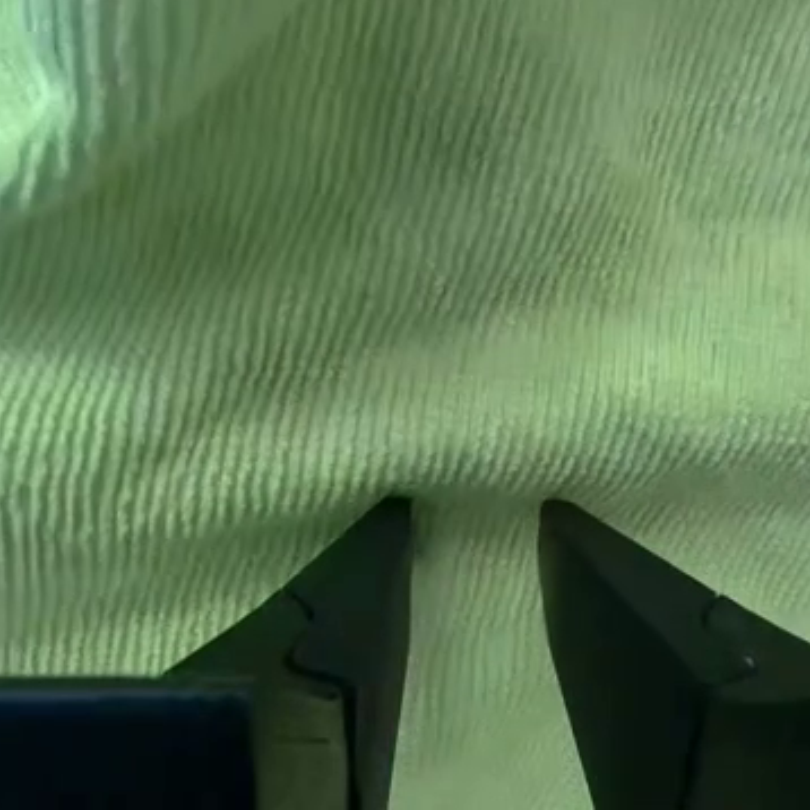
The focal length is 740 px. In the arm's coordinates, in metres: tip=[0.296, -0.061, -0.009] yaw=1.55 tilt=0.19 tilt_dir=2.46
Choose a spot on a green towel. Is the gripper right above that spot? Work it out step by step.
Green towel: pixel (476, 589)
Where the gripper would land: (484, 526)
Offset right in the picture ~ -0.001 m
Offset up in the picture ~ -0.011 m
Picture right, in the arm's axes = (cos(yaw), sin(yaw)) = (cos(1.55), sin(1.55)) = (0.021, 1.000)
Picture up, in the arm's axes = (-sin(yaw), cos(yaw)) = (-1.000, 0.021)
Move = offset right * picture right + offset up * picture up = -0.001 * (0.021, 1.000) + (-0.011) * (-1.000, 0.021) = (0.011, -0.001) m
New position = tip + move = (0.296, -0.061) + (0.011, -0.001) = (0.307, -0.062) m
Length of the move = sqrt(0.011**2 + (-0.001)**2) = 0.011 m
Lined up (within 0.02 m)? 0.011 < 0.02, so yes
